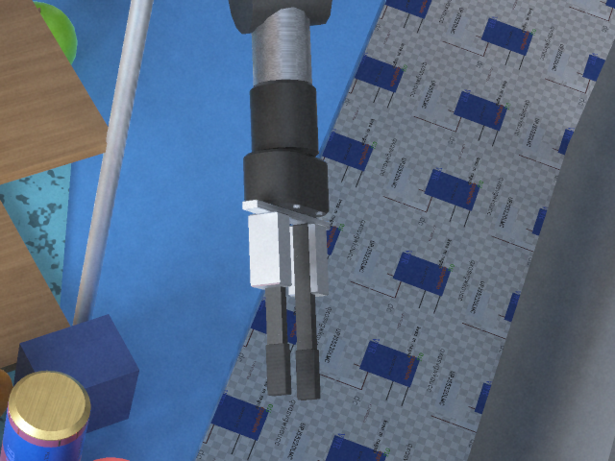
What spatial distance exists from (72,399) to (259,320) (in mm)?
1327

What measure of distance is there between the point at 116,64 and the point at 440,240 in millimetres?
1152

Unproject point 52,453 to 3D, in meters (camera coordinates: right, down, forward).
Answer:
(-0.165, 0.144, 1.432)

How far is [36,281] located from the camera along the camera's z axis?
5.369 feet

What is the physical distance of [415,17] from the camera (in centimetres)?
312.0

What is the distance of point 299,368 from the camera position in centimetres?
155.6

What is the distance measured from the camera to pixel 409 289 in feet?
9.29

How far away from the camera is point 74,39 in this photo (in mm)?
1741

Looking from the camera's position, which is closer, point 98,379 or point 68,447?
point 68,447

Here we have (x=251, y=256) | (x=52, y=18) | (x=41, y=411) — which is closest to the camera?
(x=41, y=411)

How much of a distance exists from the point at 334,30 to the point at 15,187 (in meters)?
0.33

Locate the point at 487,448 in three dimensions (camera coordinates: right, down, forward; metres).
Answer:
(0.197, 0.239, 2.421)

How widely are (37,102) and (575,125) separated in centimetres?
170.7

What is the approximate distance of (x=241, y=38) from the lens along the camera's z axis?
6.020 feet

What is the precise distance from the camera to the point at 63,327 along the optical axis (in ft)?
5.30

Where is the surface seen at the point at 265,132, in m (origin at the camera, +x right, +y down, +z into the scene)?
(-0.029, -0.069, 1.548)

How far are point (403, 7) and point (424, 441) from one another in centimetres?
71.6

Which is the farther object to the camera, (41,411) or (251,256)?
(251,256)

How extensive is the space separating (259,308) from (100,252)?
1259mm

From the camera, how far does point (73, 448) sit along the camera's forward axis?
56.68 inches

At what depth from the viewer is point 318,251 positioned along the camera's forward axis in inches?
61.76

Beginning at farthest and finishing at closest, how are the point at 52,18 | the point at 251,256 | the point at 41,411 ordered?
the point at 52,18
the point at 251,256
the point at 41,411

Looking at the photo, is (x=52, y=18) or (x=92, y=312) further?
(x=52, y=18)
